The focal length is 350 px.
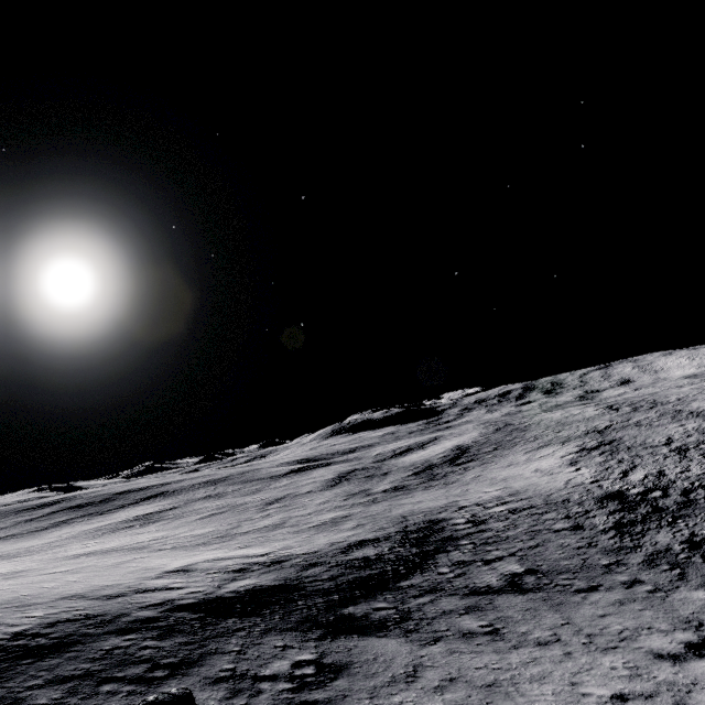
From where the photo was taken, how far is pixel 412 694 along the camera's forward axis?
9227 mm

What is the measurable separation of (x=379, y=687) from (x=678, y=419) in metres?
52.2

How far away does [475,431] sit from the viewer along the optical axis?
75562 millimetres

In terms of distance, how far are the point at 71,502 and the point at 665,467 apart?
104m

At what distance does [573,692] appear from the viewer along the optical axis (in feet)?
29.7

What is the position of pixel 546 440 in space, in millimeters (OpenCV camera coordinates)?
(27906, 12569, 50594)

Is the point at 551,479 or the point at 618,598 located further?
the point at 551,479

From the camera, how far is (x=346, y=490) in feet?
143

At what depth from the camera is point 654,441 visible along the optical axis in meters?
37.7

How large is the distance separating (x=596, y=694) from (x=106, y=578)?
2143 centimetres

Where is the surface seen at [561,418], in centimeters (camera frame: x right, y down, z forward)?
(3905, 1226, 6594)

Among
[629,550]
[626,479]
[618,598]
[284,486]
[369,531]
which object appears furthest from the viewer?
[284,486]

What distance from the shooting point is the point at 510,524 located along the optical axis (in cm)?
2280

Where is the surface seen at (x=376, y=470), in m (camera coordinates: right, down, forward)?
(3.75, 18.75, 55.81)

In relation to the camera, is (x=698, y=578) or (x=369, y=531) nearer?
(x=698, y=578)

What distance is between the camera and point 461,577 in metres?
16.5

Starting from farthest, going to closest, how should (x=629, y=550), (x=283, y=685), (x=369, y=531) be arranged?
(x=369, y=531) → (x=629, y=550) → (x=283, y=685)

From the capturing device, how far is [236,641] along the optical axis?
39.0 feet

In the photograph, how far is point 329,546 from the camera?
22.8 m

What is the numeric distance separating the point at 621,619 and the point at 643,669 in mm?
2814

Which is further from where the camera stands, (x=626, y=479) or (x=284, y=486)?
(x=284, y=486)

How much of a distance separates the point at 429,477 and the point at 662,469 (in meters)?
23.4

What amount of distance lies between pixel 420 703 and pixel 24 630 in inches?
532
